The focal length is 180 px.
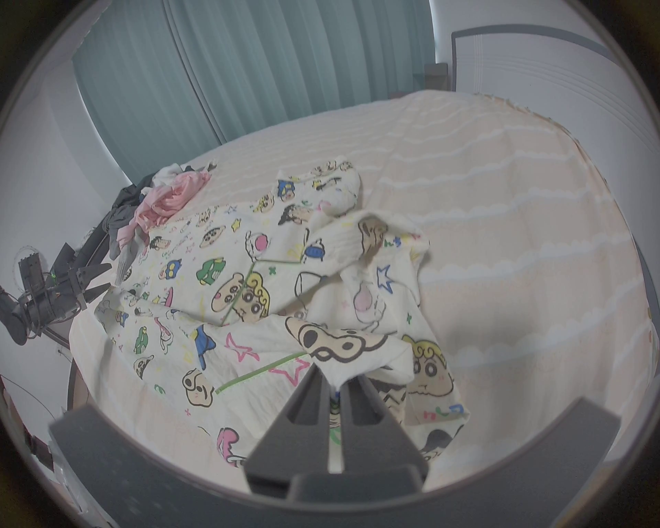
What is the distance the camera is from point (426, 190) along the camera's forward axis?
219 millimetres

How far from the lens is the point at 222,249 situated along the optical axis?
24.3 centimetres

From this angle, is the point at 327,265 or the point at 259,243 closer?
the point at 327,265

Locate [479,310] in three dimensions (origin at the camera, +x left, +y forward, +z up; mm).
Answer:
(-130, 124, -40)

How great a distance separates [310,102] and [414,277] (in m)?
1.472

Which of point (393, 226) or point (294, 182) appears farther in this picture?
point (294, 182)

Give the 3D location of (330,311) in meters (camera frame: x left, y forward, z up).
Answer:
(-0.001, 0.146, -0.040)

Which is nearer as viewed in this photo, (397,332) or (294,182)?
(397,332)

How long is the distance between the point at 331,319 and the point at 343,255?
0.053 meters

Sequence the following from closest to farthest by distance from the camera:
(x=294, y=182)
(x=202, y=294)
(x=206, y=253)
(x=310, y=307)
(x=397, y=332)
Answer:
(x=397, y=332), (x=310, y=307), (x=202, y=294), (x=206, y=253), (x=294, y=182)

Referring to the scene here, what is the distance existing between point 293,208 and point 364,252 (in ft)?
0.453

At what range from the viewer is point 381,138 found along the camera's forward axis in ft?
1.179

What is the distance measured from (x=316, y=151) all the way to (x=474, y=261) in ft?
1.394

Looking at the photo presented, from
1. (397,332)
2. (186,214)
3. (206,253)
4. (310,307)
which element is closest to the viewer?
(397,332)

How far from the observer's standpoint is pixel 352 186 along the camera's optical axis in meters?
0.231

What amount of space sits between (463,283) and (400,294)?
0.069 m

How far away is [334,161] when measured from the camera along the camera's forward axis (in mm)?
313

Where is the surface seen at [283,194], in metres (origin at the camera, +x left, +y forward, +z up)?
(0.078, 0.279, 0.117)

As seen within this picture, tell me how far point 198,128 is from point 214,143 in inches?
8.23

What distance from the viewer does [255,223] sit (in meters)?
0.257

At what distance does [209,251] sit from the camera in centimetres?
24.6

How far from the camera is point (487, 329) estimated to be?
4.46 inches

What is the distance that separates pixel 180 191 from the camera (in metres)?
0.422
